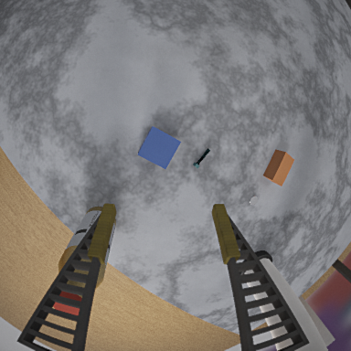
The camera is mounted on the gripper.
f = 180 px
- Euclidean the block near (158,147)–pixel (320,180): 400 mm
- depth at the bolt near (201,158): 261 mm
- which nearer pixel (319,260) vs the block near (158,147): the block near (158,147)
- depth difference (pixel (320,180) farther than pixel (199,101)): 92 mm
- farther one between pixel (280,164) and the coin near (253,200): the coin near (253,200)
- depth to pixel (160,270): 317 mm
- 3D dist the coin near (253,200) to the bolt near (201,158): 135 mm
